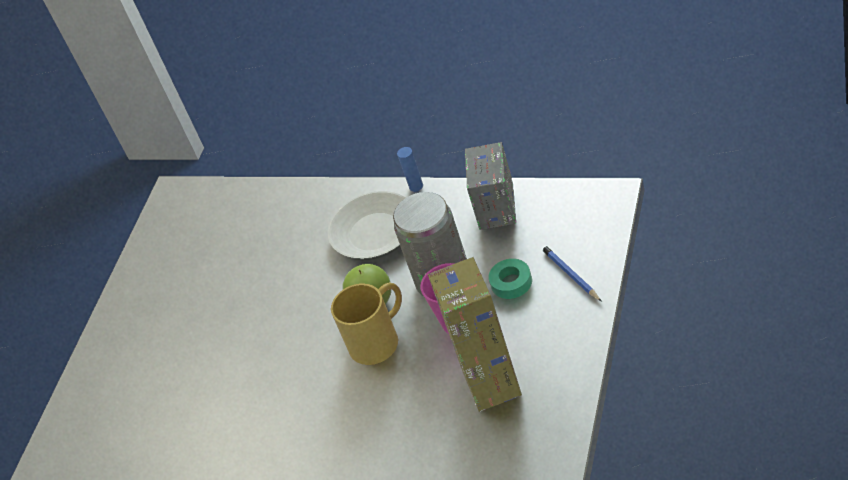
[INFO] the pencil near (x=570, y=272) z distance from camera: 6.9 ft
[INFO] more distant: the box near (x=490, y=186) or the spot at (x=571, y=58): the spot at (x=571, y=58)
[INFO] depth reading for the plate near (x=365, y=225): 7.5 ft
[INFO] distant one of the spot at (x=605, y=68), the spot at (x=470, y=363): the spot at (x=605, y=68)
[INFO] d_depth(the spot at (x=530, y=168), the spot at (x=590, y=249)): 3.9 ft
